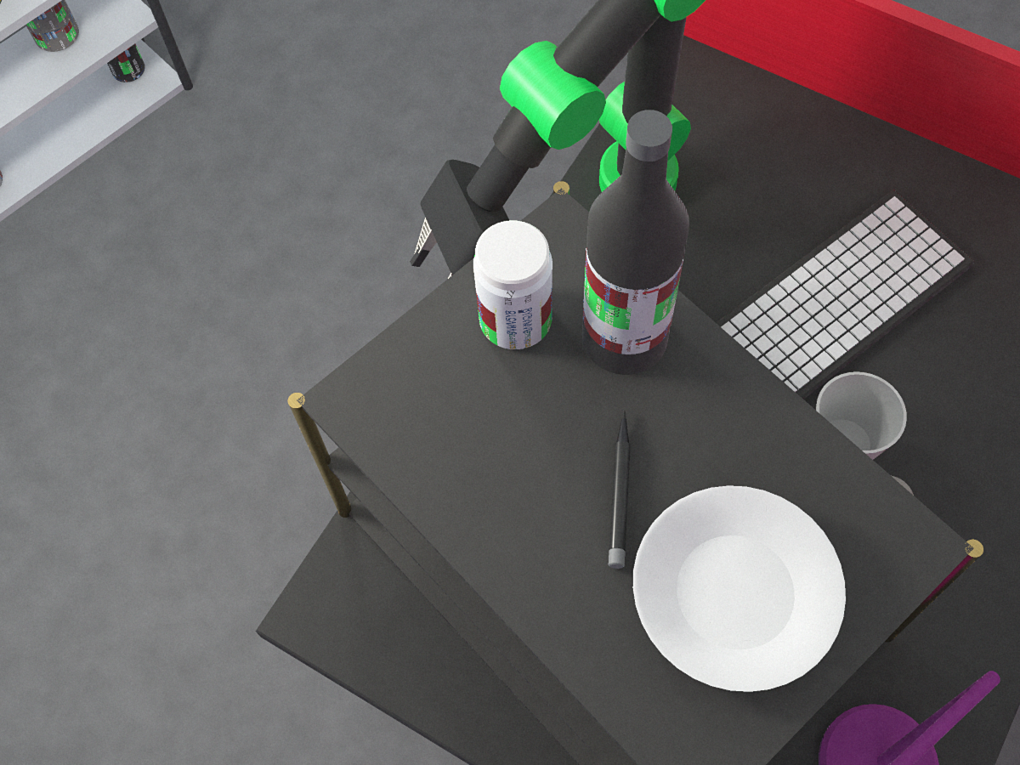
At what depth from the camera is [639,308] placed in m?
0.976

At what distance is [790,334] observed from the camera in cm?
140.5

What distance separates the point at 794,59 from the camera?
60.58 inches

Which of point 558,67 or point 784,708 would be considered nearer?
point 784,708

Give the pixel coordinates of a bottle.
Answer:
[634,254]

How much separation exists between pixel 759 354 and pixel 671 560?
1.480 ft

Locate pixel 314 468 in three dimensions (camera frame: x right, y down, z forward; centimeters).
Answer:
(-32.5, 14.4, 207.1)

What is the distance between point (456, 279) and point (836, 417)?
48.9cm

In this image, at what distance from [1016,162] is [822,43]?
10.67 inches

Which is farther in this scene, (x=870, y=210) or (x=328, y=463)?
(x=870, y=210)

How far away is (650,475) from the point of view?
1.044m

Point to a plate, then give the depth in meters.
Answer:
(739, 588), 0.996 meters

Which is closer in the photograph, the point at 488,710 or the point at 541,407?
the point at 541,407

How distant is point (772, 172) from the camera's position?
1.515 m

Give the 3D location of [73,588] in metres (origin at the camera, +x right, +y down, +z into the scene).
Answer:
(-0.701, 0.331, 1.995)

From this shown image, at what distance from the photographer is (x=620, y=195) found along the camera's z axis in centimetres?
88.7

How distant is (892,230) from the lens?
1.459 meters

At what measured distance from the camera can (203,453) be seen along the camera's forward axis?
208.9cm

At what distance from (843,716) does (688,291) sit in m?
0.505
